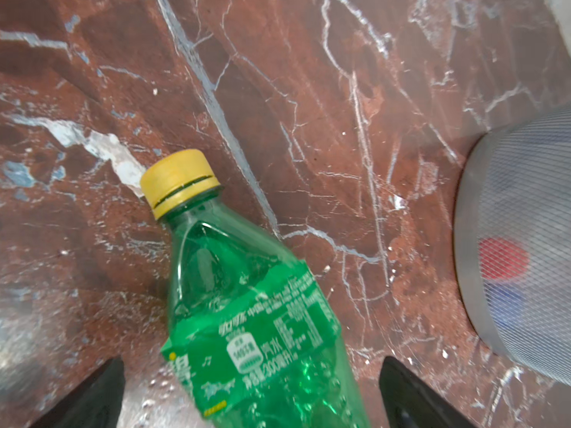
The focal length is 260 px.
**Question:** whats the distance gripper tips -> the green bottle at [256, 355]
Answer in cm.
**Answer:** 0.7 cm.

